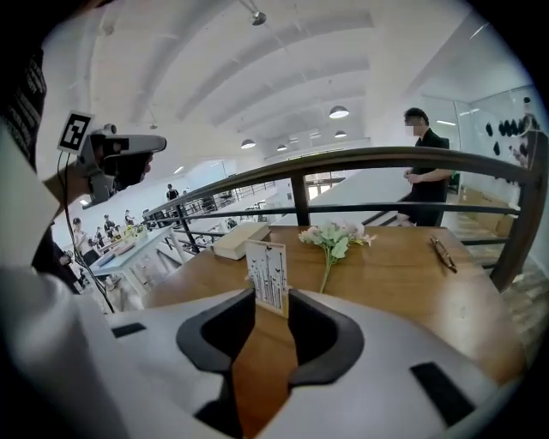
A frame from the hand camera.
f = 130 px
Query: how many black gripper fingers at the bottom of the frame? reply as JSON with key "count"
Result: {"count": 2}
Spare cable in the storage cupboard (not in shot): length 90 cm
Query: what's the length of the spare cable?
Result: The spare cable is 90 cm long.
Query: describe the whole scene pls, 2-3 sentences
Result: A wide fisheye view from a gripper shows a brown wooden table with flowers, a box, an upright patterned card and a small dark item on it. Behind a dark railing there's a bright white room with hanging lamps, and a person in black is on the right. More people and work tables are visible in the background on the left.
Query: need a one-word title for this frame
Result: Workshop
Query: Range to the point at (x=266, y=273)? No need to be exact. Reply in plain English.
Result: The distance between the lens and the point at (x=266, y=273) is 23 cm.
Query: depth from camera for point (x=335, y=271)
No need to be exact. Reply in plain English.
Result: In this image, the depth of point (x=335, y=271) is roughly 29 cm.
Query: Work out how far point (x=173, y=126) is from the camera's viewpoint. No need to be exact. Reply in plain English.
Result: The range from the camera to point (x=173, y=126) is 308 cm.
